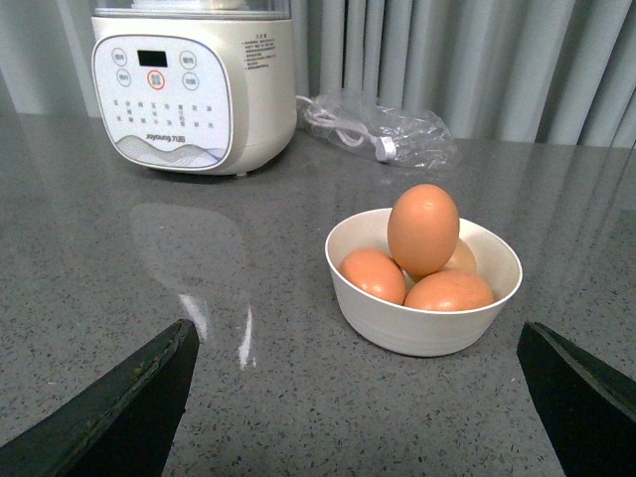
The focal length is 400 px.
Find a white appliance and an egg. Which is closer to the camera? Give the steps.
White appliance: at (193, 75), depth ≈ 37.4 cm
Egg: at (368, 267), depth ≈ 24.0 cm
Compare the depths: 24.0 < 37.4
Answer: egg
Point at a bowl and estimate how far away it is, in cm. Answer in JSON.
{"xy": [404, 330], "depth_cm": 21.1}
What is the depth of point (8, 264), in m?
0.31
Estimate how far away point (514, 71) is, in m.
0.60
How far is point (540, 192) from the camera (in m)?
0.46
